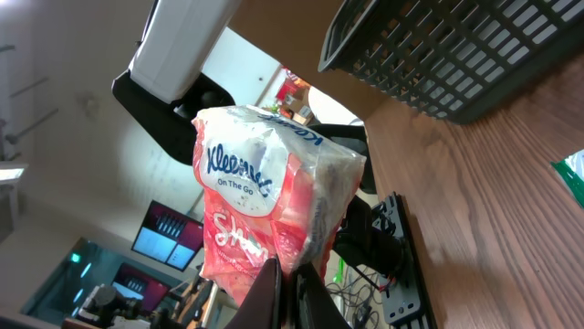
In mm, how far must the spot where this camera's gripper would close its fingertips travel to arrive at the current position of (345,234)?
342

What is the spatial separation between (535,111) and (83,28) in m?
2.974

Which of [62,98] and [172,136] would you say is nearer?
[172,136]

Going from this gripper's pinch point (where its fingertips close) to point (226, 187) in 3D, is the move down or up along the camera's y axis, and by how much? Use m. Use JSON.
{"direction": "up", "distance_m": 0.027}

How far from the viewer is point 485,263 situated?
0.378m

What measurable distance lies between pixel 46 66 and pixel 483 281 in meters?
3.341

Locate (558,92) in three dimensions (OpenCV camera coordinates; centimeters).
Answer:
(37.4, -9.9, 40.6)

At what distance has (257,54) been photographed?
8.171 feet

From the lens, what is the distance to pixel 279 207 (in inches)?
3.56

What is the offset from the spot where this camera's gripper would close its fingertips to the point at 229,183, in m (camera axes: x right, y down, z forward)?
(-0.020, -0.028, 0.007)

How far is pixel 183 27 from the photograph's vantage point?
0.255m

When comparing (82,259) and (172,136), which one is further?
(82,259)

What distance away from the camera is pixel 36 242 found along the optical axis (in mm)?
3376

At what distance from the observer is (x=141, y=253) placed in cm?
178.4

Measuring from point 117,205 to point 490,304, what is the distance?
3.725 meters

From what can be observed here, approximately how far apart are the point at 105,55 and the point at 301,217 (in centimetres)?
299.9

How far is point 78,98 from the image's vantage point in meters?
2.694

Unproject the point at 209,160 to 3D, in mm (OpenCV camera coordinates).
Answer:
(-28, -1, 106)

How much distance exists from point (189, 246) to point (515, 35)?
1.648 metres

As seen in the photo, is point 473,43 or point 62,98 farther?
point 62,98

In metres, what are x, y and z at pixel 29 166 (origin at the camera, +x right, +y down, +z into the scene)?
(-2.751, 0.028, 3.104)

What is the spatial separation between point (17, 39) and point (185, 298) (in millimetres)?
2491

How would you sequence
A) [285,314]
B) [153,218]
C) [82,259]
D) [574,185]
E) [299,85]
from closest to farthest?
[285,314] < [574,185] < [153,218] < [299,85] < [82,259]

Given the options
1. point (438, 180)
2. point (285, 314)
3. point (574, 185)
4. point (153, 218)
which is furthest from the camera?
point (153, 218)

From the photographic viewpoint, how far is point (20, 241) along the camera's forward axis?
10.840ft

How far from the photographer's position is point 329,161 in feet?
0.303

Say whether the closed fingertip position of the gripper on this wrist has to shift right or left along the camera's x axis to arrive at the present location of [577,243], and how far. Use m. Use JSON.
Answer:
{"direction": "right", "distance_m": 0.299}
